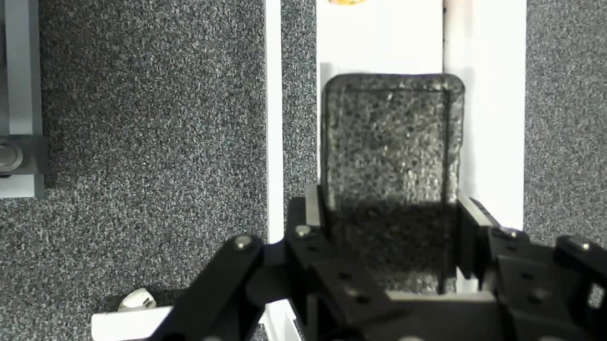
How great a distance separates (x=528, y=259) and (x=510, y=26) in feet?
0.388

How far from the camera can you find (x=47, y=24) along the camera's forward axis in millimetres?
783

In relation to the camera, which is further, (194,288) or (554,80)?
(554,80)

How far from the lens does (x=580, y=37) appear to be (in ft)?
3.453

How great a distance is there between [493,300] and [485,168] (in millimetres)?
97

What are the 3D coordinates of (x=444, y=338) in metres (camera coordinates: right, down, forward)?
(0.030, 0.036, 0.087)

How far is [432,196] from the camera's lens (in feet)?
0.486

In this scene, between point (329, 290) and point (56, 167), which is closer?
point (329, 290)

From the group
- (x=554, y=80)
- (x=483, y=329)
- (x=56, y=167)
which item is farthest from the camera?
(x=554, y=80)

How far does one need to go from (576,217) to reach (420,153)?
1.207m

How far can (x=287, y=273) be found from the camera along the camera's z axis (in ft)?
0.385

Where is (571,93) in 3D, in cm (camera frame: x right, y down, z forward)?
(72.1, -20.6, 106.1)

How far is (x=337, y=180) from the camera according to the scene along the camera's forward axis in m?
0.149

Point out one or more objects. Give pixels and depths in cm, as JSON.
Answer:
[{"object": "white pen tray", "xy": [382, 35], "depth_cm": 18.6}, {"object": "black whiteboard eraser", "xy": [392, 135], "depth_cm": 14.7}]

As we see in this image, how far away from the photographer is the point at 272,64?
0.838m

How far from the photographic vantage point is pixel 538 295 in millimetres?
92

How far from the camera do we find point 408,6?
0.188 metres

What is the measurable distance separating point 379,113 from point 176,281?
0.828m
